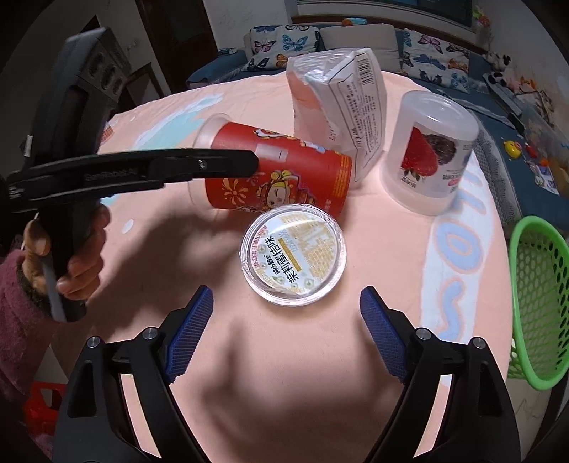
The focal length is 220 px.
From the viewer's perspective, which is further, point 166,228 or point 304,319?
point 166,228

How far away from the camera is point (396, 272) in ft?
0.51

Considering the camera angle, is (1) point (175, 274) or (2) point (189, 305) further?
(1) point (175, 274)

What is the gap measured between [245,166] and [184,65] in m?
2.72

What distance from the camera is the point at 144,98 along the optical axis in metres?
2.09

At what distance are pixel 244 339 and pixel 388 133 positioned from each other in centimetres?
28.6

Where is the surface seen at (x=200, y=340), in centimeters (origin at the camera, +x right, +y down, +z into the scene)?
(-6.7, 8.7, 14.6)

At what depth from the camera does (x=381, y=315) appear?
0.09 m

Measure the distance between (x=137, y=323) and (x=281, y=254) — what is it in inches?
6.18

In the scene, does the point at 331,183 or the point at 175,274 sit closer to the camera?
the point at 331,183

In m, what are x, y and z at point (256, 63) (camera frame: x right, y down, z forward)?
(-0.230, -1.310, 1.355)

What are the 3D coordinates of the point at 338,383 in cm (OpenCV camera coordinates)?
(3.5, 10.3, 11.8)

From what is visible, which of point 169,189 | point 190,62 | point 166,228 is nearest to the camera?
point 166,228

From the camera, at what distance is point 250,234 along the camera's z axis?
0.468 ft

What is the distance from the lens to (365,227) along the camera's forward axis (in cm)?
18.0

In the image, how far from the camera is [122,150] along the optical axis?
37.6 centimetres

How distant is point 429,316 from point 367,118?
0.540 ft

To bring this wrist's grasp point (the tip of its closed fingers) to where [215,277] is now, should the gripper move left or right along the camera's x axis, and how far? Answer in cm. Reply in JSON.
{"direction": "left", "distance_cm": 6.0}

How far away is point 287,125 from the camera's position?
28.3 centimetres

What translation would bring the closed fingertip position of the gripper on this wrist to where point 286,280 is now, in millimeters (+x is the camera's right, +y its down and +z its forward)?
(-1, -4, 7)

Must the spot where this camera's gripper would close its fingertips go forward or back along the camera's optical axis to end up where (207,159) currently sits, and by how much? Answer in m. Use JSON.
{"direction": "back", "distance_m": 0.025}

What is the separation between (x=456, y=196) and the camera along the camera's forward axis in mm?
182

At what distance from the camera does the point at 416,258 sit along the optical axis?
0.515ft

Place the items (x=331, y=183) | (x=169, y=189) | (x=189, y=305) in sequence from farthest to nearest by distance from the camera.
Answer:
(x=169, y=189)
(x=331, y=183)
(x=189, y=305)

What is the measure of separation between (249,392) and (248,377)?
1.2cm

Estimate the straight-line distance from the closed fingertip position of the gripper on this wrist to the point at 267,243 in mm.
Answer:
32

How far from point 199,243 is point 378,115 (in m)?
0.20
